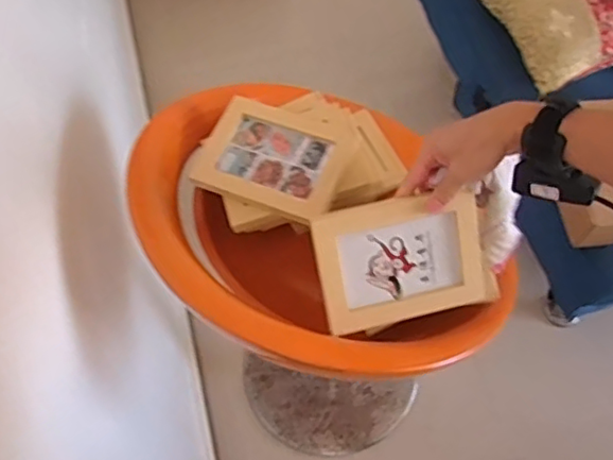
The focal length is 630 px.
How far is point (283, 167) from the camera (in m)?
0.700
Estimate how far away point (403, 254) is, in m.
0.605
